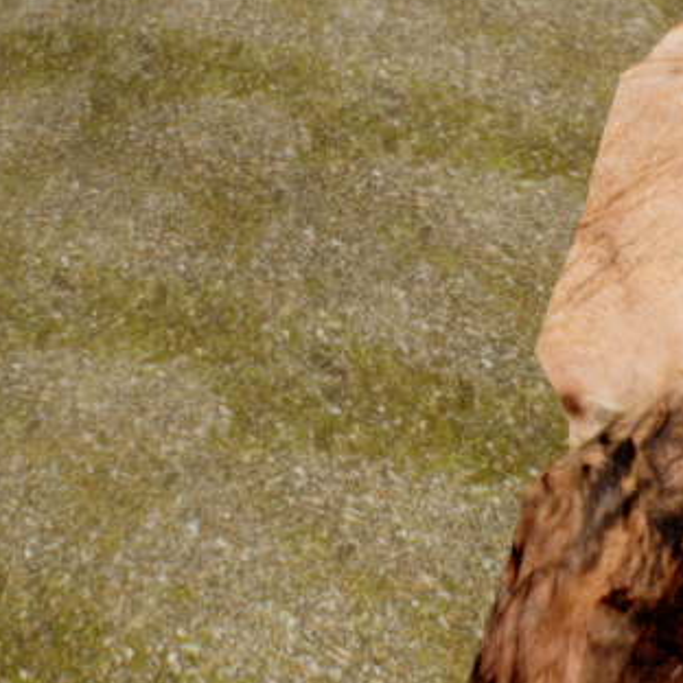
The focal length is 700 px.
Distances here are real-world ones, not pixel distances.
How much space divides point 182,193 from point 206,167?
40 centimetres

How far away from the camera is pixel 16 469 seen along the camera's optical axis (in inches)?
276

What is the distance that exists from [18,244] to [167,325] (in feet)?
8.14

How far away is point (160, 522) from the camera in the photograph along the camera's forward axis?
6.41 m

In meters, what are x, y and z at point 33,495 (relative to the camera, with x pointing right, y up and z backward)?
(-2.80, -1.36, -6.80)

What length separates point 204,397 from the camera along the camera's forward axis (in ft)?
23.0

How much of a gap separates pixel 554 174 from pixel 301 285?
2.93m

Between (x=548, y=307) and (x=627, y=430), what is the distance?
150 cm

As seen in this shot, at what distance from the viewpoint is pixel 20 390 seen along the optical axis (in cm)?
743

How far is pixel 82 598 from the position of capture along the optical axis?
20.4ft

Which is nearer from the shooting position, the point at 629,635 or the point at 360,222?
the point at 629,635

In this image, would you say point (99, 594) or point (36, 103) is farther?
point (36, 103)

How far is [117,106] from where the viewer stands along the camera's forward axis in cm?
869

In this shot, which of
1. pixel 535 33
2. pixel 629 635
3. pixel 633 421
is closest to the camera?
pixel 629 635

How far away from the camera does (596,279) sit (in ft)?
21.3

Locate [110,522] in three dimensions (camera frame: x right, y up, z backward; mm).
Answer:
(-2010, -1537, -6512)

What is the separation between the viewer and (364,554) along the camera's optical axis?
6107 mm

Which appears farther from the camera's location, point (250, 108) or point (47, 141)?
point (47, 141)

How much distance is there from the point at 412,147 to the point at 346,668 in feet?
16.1

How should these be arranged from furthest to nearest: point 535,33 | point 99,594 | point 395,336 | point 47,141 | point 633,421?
point 47,141
point 535,33
point 395,336
point 99,594
point 633,421

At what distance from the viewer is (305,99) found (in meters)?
7.83

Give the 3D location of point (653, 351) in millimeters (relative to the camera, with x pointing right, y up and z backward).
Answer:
(2753, -57, -6065)

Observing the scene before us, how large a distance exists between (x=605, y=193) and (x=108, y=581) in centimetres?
584
